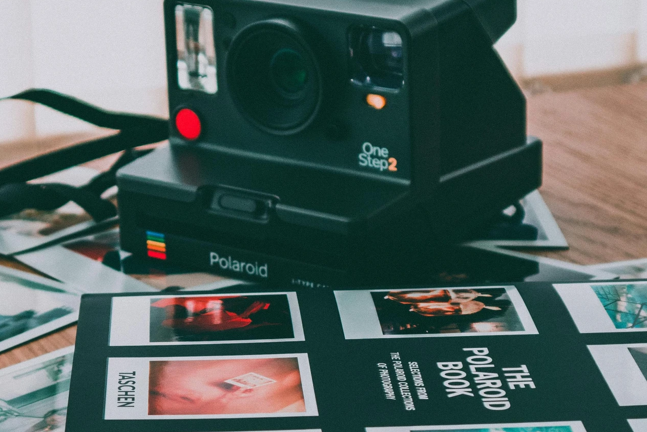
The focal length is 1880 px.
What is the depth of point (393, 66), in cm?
61.1
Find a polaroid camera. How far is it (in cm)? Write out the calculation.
Position in the image: (330, 129)
Opposite edges: (121, 187), (515, 82)
Apparent size = √((515 - 121)² + (187 - 82)²) = 408 px
Actual size ≈ 13.7 cm
Distance from the camera = focal length · actual size / apparent size = 1880 · 13.7 / 408 = 63.1 cm
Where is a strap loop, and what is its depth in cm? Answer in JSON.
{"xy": [21, 174], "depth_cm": 71.9}
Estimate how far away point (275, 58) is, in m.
0.637
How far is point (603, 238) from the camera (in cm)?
67.0
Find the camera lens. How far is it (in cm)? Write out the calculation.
Position in the image: (274, 76)
Opposite edges: (257, 23), (292, 132)
Apparent size = √((292 - 257)² + (132 - 23)²) = 114 px
Actual size ≈ 3.9 cm
Distance from the camera = focal length · actual size / apparent size = 1880 · 3.9 / 114 = 64.3 cm
